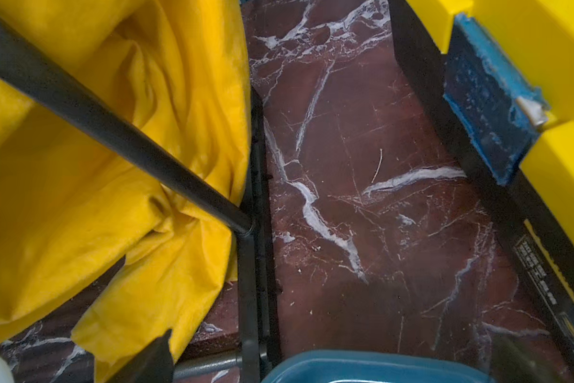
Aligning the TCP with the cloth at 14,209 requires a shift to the left.
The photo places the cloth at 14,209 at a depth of 17.5 cm.
